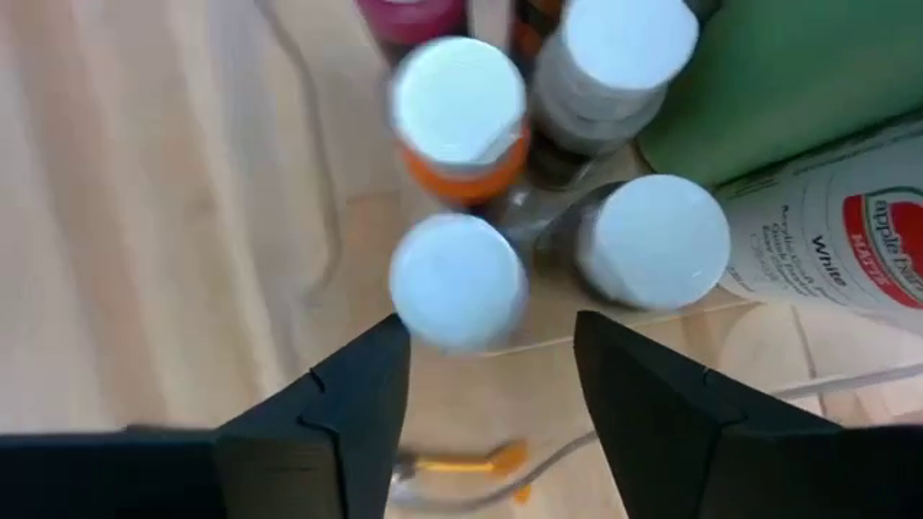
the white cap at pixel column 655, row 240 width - 2.7 cm
